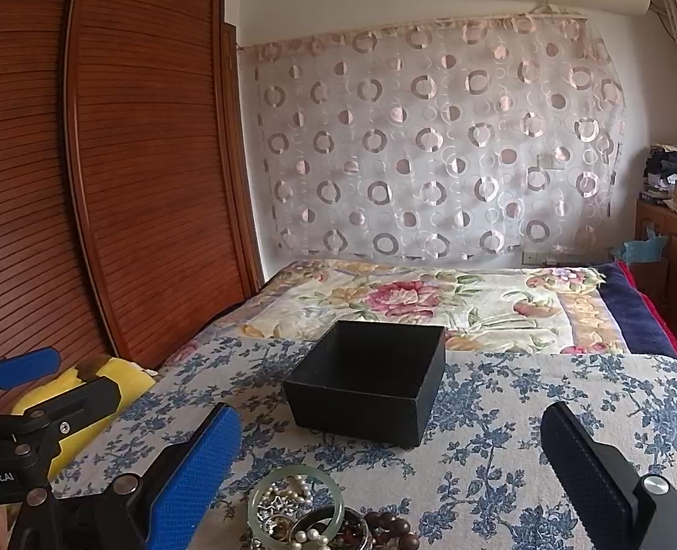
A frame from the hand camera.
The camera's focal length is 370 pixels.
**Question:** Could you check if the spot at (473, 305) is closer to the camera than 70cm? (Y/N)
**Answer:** N

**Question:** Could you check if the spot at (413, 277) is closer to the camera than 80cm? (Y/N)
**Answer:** N

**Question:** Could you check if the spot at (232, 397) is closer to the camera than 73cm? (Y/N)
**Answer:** Y

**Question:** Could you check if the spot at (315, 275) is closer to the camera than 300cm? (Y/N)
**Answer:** Y

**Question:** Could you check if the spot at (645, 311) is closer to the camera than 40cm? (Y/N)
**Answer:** N

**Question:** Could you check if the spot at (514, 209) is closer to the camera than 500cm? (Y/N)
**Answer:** Y

